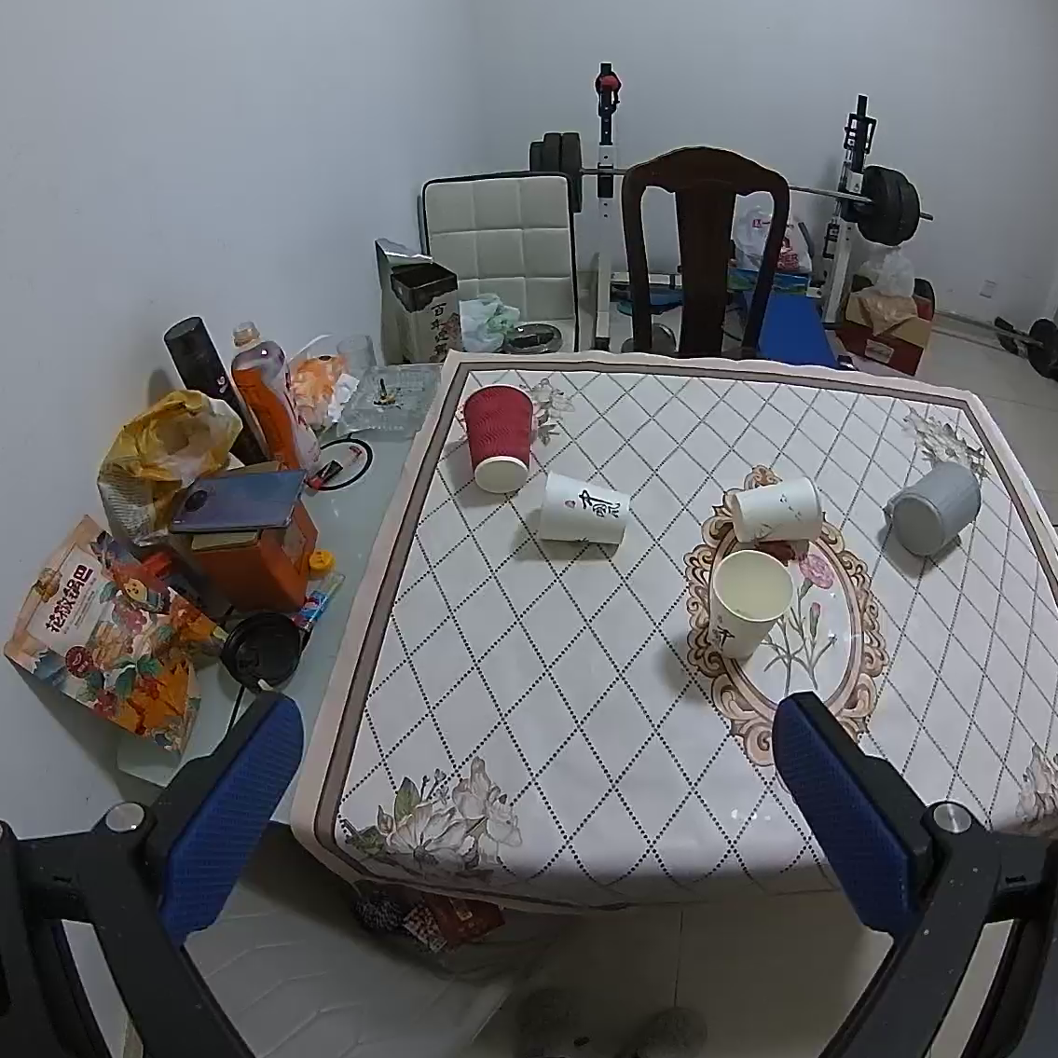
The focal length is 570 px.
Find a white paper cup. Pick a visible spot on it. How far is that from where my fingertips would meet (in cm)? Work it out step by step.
Where the fingertips would meet: pixel (532, 676), depth ≈ 13.1 cm
White paper cup: pixel (588, 512), depth ≈ 58.0 cm
Forward = object depth - fingertip depth = 58.0 - 13.1 = 44.9 cm
Right of the fingertips ≈ 5.6 cm
Down from the fingertips ≈ -5.0 cm
Distance = √(forward² + right² + down²) = √(44.9² + 5.6² + (-5.0)²) = 45.5 cm
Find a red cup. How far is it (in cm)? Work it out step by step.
Pixel: (501, 415)
Edges: (468, 439), (531, 439)
Span in pixels = 531 - 468 = 63 px
Real span ≈ 7.4 cm
Depth = focal length · real span / span in pixels = 570 · 7.4 / 63 = 67.0 cm
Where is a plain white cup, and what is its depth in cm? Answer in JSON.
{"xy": [749, 583], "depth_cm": 48.0}
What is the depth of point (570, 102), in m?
1.807
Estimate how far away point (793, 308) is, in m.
1.881
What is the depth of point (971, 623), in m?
0.505
